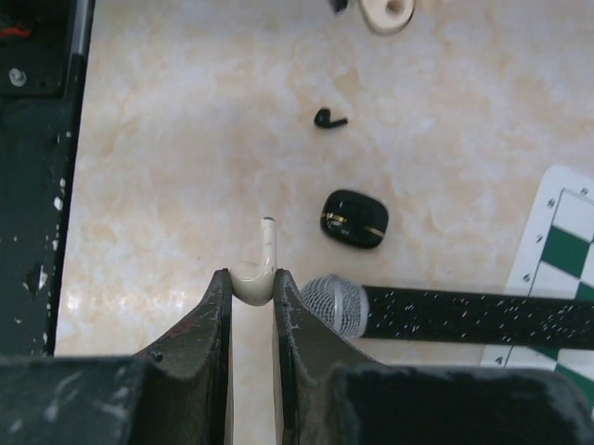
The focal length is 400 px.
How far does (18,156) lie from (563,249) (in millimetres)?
475

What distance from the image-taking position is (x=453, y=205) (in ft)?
1.184

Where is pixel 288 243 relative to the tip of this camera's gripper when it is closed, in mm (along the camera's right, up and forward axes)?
(7, 4, 186)

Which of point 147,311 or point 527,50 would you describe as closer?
point 147,311

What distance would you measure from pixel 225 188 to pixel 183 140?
5.9 centimetres

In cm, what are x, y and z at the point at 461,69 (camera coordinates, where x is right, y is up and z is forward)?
(15.9, 14.8, 40.0)

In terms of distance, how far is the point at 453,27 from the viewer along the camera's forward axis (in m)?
0.412

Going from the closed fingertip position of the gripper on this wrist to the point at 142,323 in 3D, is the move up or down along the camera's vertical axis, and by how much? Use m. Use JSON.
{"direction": "down", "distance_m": 0.057}

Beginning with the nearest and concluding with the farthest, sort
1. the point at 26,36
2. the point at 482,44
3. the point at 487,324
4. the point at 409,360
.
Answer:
the point at 487,324 → the point at 409,360 → the point at 26,36 → the point at 482,44

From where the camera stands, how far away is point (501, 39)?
415mm

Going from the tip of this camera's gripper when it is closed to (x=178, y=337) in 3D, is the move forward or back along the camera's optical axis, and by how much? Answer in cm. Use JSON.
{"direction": "back", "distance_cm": 6.4}

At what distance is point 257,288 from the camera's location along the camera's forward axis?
0.136m

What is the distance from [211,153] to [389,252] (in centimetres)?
17.4

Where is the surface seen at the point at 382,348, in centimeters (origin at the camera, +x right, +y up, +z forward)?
(6.7, -9.9, 32.2)

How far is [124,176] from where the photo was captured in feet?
1.089

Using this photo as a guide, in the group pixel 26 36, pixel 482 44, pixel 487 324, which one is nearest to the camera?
pixel 487 324

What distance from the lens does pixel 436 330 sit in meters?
0.294

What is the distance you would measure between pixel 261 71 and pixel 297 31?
0.059 m

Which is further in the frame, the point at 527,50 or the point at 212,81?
the point at 527,50

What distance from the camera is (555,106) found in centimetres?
40.1

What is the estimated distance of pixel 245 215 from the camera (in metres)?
0.336

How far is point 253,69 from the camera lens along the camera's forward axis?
1.224 ft

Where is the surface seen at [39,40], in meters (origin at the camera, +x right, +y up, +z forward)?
(-0.234, 0.166, 0.346)

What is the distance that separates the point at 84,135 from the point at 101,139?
15mm

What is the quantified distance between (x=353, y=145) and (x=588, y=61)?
0.263m

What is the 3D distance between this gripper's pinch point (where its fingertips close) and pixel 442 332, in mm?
197

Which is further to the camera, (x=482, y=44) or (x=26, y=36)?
(x=482, y=44)
